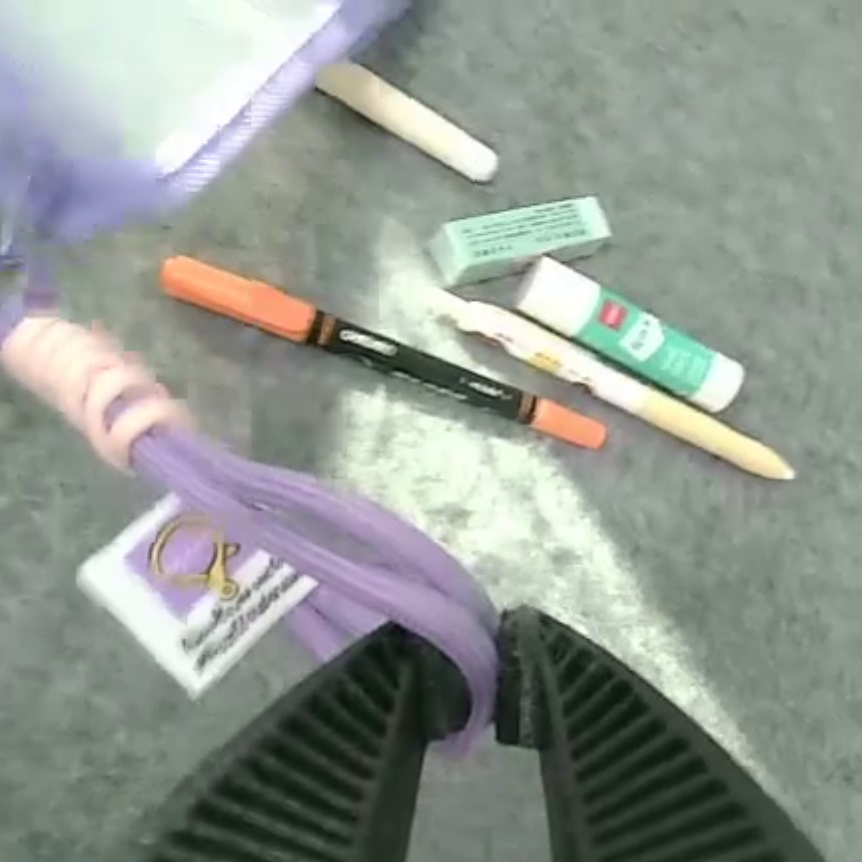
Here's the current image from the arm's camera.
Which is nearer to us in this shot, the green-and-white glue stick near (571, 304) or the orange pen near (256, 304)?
orange pen
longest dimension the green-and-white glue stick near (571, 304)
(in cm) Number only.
8.3
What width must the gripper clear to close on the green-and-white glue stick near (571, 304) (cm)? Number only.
1.9
